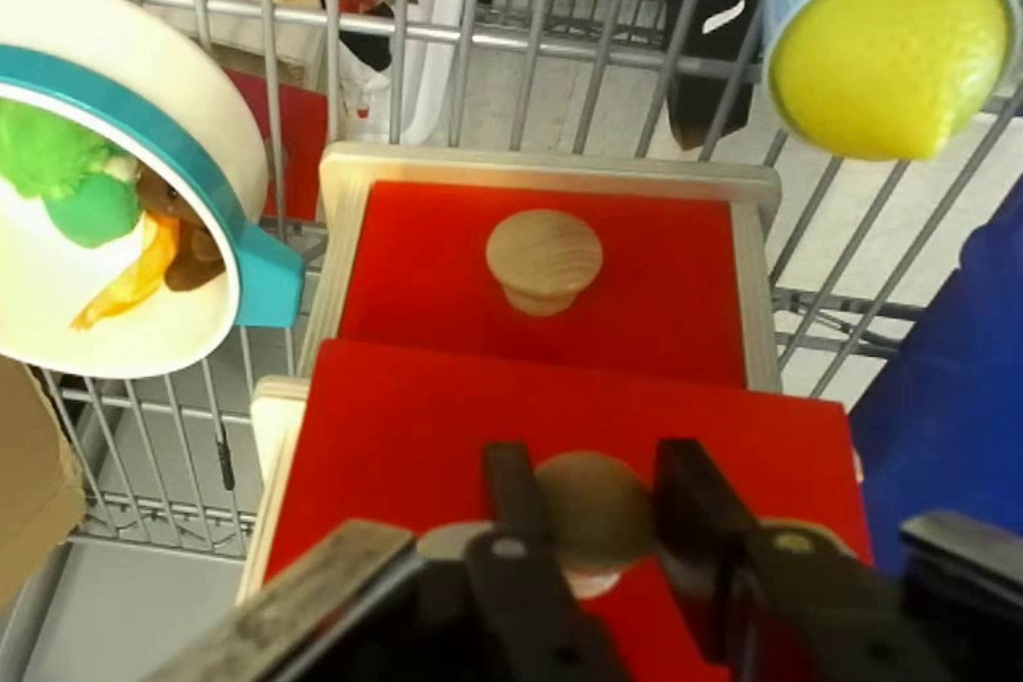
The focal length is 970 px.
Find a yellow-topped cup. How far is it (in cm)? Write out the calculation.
Position in the image: (890, 57)
Endpoints: (764, 45), (1018, 45)
Size in the image = 1018 - 764 = 254 px
Real size ≈ 4.8 cm
Depth = focal length × real size / size in the image = 970 × 4.8 / 254 = 18.3 cm
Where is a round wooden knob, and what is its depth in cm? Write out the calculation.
Position in the image: (594, 517)
Endpoints: (587, 451), (612, 586)
Size in the image = √((612 - 587)² + (586 - 451)²) = 137 px
Real size ≈ 2.3 cm
Depth = focal length × real size / size in the image = 970 × 2.3 / 137 = 16.3 cm
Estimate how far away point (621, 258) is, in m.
0.299
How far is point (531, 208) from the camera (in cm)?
30.9
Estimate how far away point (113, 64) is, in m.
0.261
